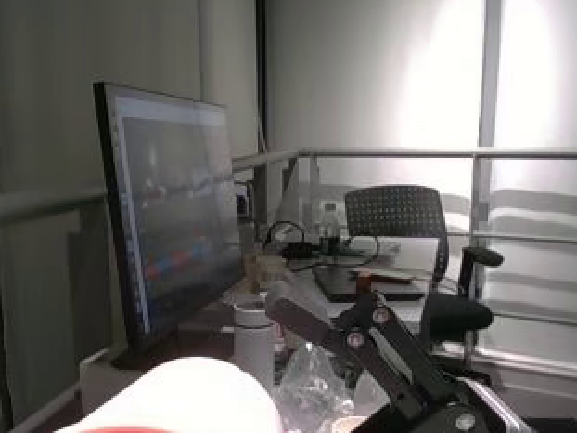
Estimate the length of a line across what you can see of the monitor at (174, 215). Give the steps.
True size ≈ 37.2 cm
Edge pixels: (159, 93), (187, 318)
Size in the image = sqrt((187 - 159)^2 + (318 - 93)^2) = 227 px
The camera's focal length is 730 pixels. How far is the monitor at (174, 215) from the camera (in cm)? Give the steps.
Depth = focal length * true size / size in the image = 730 * 37.2 / 227 = 119.6 cm
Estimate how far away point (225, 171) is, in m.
1.649
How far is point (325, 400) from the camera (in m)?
1.116
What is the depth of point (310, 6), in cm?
309.4
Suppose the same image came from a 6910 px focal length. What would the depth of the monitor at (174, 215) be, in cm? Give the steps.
Depth = focal length * true size / size in the image = 6910 * 37.2 / 227 = 1132.4 cm
